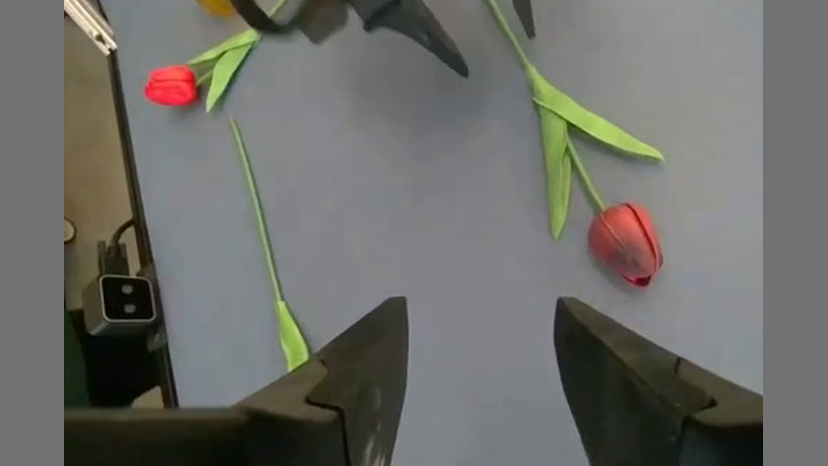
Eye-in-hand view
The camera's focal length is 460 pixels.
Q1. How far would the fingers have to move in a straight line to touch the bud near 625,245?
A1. Close to 17.6cm.

